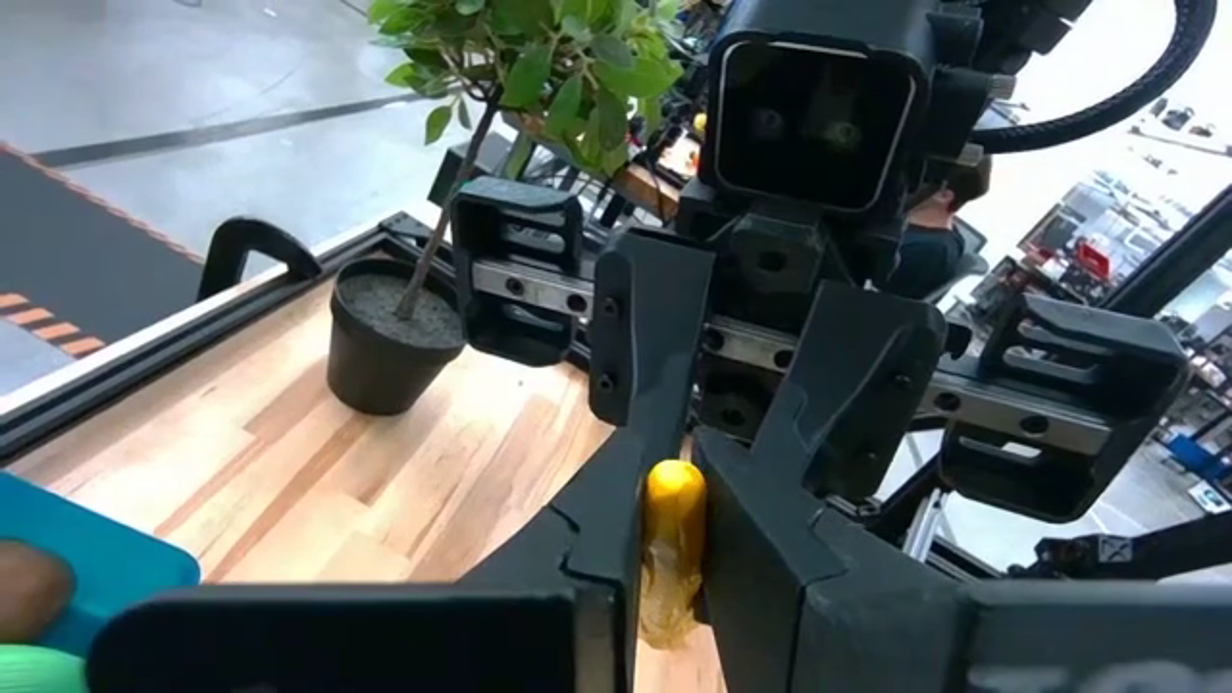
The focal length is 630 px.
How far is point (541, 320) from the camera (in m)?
0.203
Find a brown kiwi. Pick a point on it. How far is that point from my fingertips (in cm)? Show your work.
Where the fingertips would meet: at (677, 461), depth ≈ 11.0 cm
Brown kiwi: at (35, 576), depth ≈ 29.7 cm
Forward = object depth − fingertip depth = 29.7 − 11.0 = 18.7 cm
Right of the fingertips ≈ -29.1 cm
Down from the fingertips ≈ 8.9 cm
Distance = √(forward² + right² + down²) = √(18.7² + (-29.1)² + 8.9²) = 35.7 cm
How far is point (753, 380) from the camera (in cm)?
17.7
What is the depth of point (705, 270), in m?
0.150
